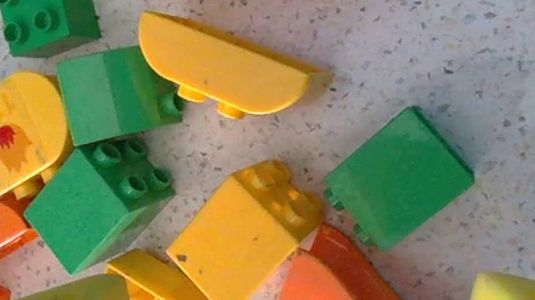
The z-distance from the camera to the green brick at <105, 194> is 18.5 cm.
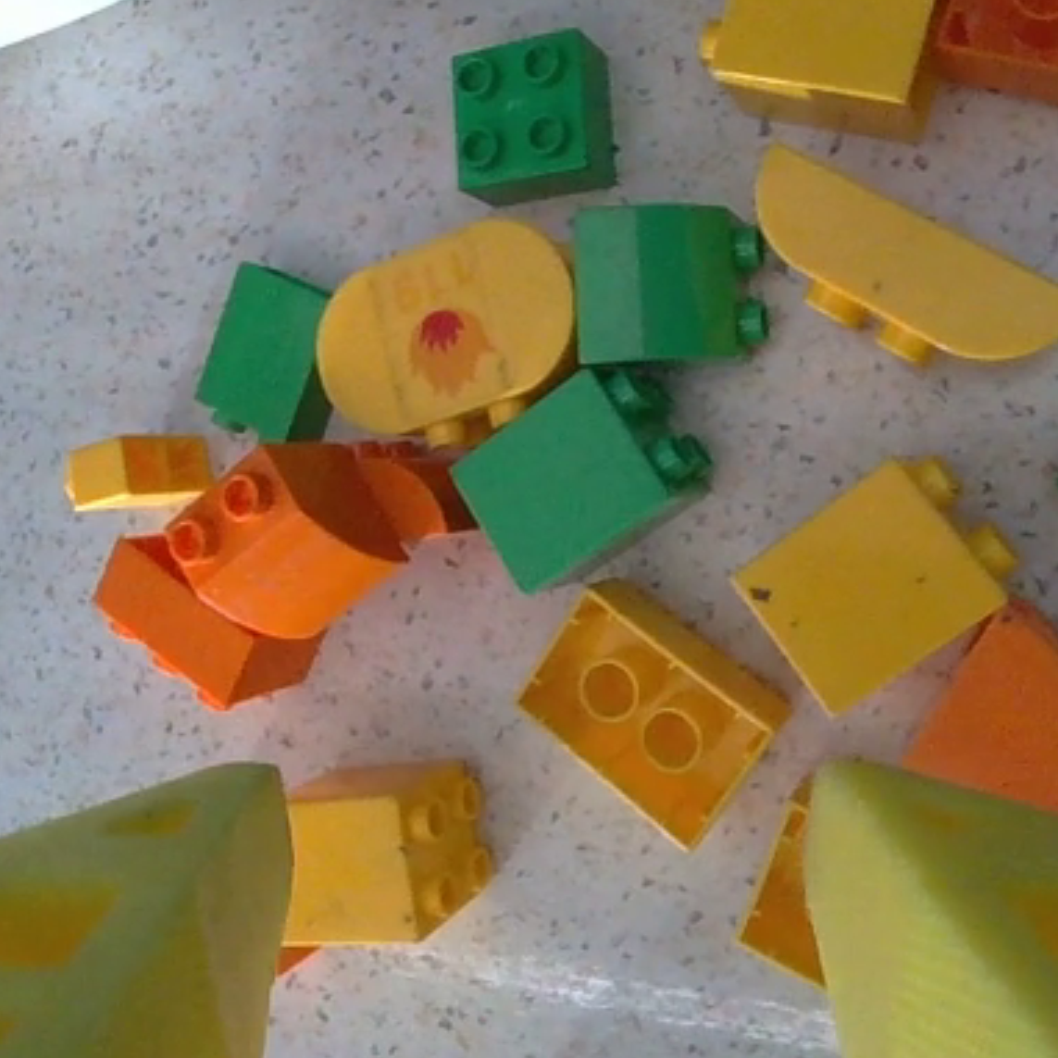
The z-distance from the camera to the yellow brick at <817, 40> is 20.3 cm.
